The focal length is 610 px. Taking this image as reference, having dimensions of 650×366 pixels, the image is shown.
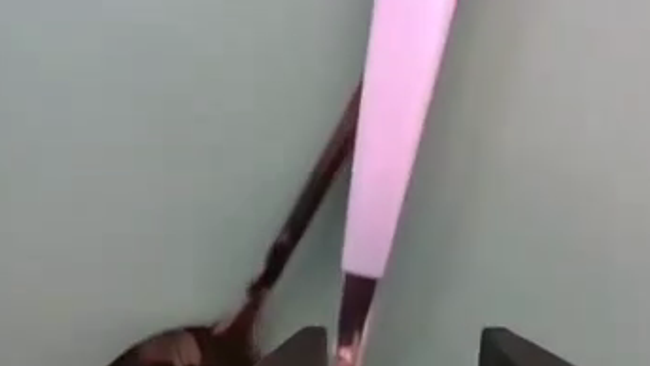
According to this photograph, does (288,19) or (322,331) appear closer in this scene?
(322,331)

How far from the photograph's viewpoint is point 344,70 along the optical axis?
134 millimetres

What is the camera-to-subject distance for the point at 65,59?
0.443ft

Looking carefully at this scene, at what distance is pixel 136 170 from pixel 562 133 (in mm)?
93

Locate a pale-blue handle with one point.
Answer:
(399,70)

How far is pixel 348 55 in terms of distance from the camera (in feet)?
0.438

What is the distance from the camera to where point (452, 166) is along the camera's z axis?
0.440ft

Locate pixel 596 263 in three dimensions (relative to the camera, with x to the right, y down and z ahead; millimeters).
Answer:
(61, 18, 134)

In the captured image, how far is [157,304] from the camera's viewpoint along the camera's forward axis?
5.41 inches

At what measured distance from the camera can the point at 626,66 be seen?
0.132 m

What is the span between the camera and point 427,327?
136 mm

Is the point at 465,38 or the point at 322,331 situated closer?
the point at 322,331

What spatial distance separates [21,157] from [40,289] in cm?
2.9

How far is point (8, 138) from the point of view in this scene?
0.136 m

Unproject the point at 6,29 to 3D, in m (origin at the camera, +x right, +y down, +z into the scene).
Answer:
(-0.067, -0.032, 0.135)

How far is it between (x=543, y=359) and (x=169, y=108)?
91 millimetres
